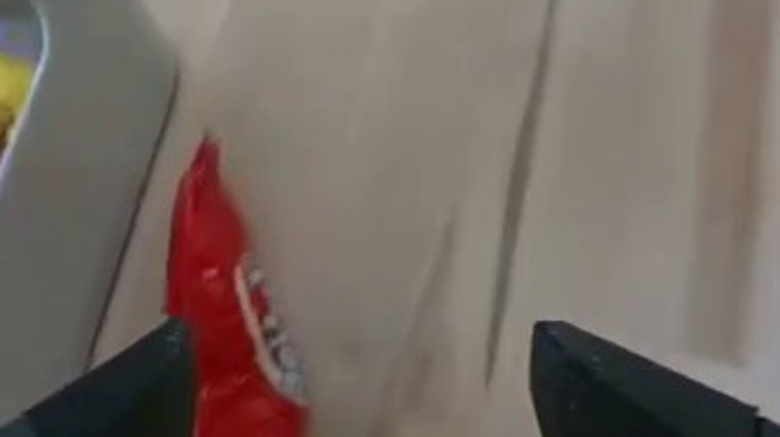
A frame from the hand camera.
Along the gripper's own axes, the red candy packet near (236, 391) is offset from the fingertips by 2.2 cm to the left, 2.7 cm down and 3.2 cm forward.
